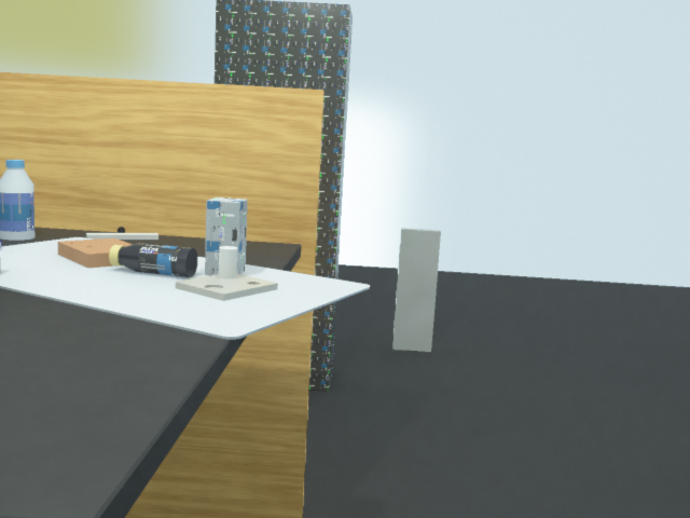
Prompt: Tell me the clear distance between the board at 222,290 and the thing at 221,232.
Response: 10 mm

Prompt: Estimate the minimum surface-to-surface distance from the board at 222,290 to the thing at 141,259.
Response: 33 mm

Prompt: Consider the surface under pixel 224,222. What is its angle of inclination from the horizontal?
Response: 90°

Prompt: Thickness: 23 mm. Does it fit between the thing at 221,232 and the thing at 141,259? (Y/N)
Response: N

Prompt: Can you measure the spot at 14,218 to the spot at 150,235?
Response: 236 mm

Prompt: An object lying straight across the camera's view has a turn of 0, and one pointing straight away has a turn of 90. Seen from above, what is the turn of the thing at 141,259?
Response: 12°

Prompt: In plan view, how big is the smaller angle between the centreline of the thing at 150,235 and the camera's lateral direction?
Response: 21°

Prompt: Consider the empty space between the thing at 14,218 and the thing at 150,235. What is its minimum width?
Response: 89 mm

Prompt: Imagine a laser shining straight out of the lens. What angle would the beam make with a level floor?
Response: 10°

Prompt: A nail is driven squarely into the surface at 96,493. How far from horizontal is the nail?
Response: 90°

